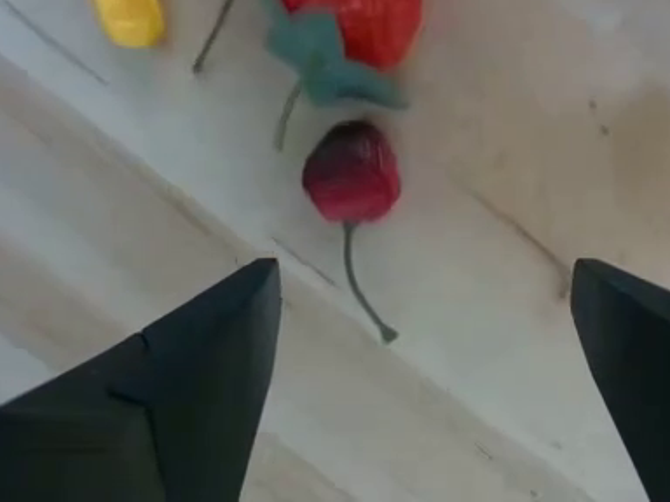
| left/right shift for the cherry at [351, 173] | Left: 18 millimetres |
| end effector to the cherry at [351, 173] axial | 18 millimetres |
